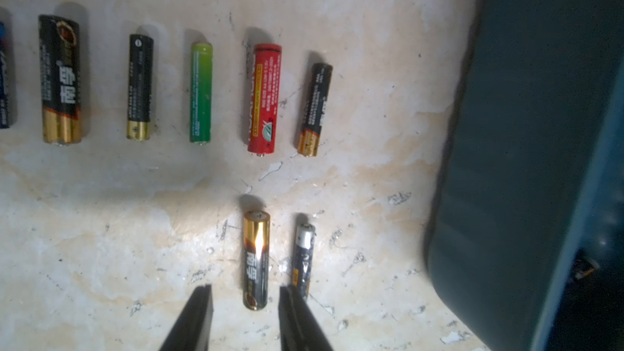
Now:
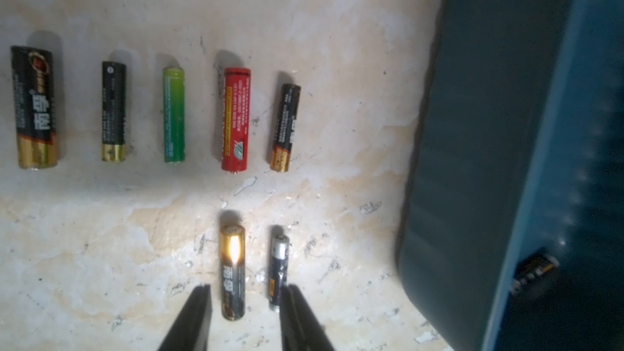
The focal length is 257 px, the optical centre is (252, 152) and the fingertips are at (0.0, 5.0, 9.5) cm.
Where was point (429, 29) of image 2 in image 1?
[468, 9]
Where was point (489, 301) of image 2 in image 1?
[540, 300]
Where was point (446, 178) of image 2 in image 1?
[488, 166]
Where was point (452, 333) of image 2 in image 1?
[491, 333]
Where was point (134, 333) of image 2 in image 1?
[153, 319]
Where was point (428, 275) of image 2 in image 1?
[465, 268]
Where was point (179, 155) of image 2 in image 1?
[205, 135]
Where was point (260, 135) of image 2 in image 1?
[288, 118]
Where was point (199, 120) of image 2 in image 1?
[225, 100]
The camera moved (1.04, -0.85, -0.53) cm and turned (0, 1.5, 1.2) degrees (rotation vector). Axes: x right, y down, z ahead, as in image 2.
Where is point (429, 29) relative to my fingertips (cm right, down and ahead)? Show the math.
Match in image 1: (468, 9)
Lens distortion: small
Corrected for the turn = (468, 9) rotated by (0, -1.5, -1.2) degrees = (454, 8)
Disparity in x = 454 - 429 = 25 px
Pixels from centre = 454 - 252 = 202 px
Depth = (focal length * move right - pixels from centre * move ahead) / disparity = (257 * 1.04 - 202 * (-0.53)) / 25 = (267.28 - (-107.06)) / 25 = 374.34 / 25 = 15.0 cm
Right of the camera ≈ 10.4 cm
Down from the camera ≈ -6.8 cm
Offset = (right, down, depth) - fingertips = (10.4, -6.8, 15.0) - (0.0, 5.0, 9.5) = (10.4, -11.8, 5.5) cm
Between the fingers? no
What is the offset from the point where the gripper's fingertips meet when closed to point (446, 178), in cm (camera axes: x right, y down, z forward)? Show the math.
Match in image 1: (488, 166)
Lens distortion: small
Corrected for the turn = (488, 166) rotated by (0, -1.5, -1.2) degrees = (476, 161)
Disparity in x = 476 - 446 = 30 px
Pixels from centre = 476 - 252 = 224 px
Depth = (focal length * move right - pixels from centre * move ahead) / disparity = (257 * 1.04 - 224 * (-0.53)) / 30 = (267.28 - (-118.72)) / 30 = 386 / 30 = 12.9 cm
Right of the camera = (x - centre x) * depth / focal length = (446 - 252) * 12.9 / 257 = 9.7 cm
Down from the camera = (y - centre y) * depth / focal length = (178 - 152) * 12.9 / 257 = 1.3 cm
Offset = (right, down, depth) - fingertips = (9.7, 1.3, 12.9) - (0.0, 5.0, 9.5) = (9.7, -3.7, 3.4) cm
Between the fingers? no
